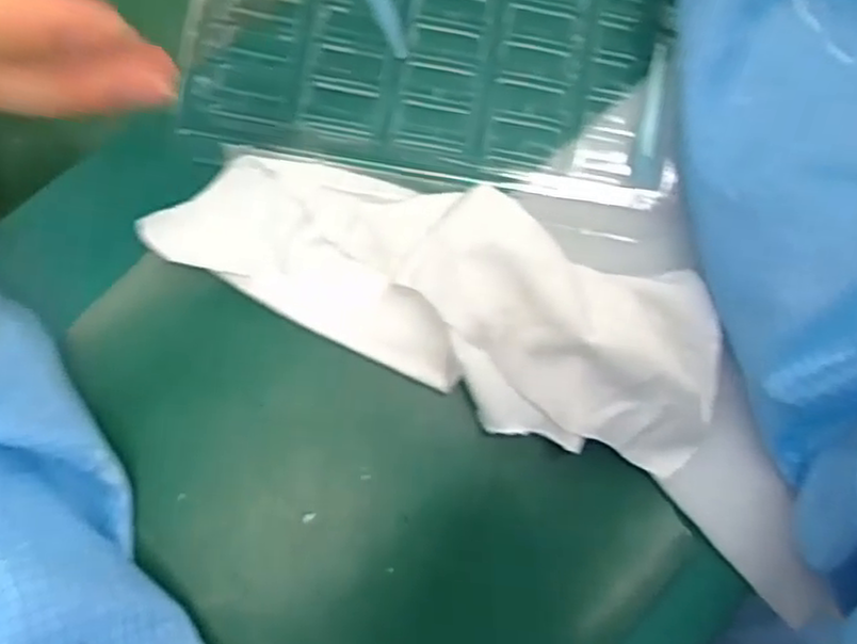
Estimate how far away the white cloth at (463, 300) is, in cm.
32.2
